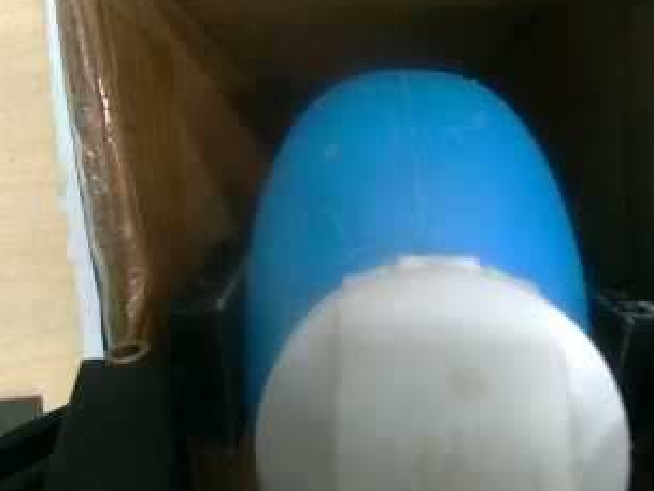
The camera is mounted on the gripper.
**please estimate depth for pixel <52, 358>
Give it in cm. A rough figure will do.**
26 centimeters.

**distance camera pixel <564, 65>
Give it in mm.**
Looks like 108 millimeters.

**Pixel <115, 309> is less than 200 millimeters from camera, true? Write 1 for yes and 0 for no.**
1

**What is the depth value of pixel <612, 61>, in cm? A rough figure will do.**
9 centimeters.

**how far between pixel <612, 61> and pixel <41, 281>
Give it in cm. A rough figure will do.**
About 28 centimeters.

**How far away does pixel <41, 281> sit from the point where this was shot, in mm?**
260 millimeters.

